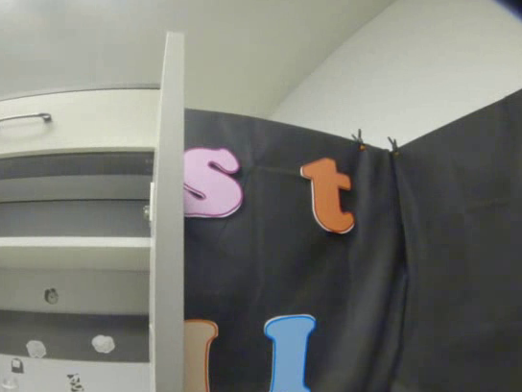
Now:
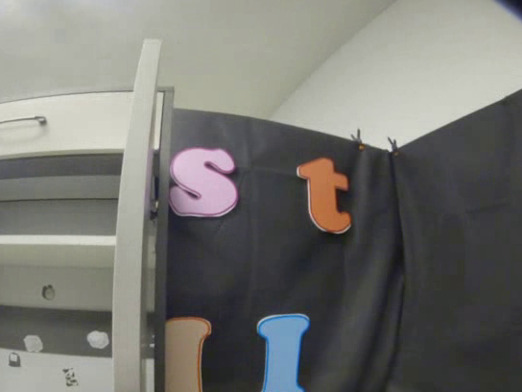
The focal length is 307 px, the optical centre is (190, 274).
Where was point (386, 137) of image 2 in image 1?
[386, 137]
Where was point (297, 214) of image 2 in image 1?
[302, 214]
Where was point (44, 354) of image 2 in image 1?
[48, 359]
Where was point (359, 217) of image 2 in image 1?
[362, 217]
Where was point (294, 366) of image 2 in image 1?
[300, 367]
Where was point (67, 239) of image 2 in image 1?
[75, 241]
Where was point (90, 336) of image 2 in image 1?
[95, 341]
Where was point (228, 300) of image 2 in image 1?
[235, 301]
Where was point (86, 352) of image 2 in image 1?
[91, 357]
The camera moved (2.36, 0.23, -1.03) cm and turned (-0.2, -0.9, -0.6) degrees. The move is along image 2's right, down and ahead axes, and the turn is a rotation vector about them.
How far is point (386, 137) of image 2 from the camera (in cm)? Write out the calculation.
In image 1: (386, 137)
Lens distortion: too large to triangulate
Estimated depth ~ 90.7 cm
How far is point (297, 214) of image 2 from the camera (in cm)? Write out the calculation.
In image 1: (302, 214)
Lens distortion: too large to triangulate
Estimated depth ~ 74.6 cm
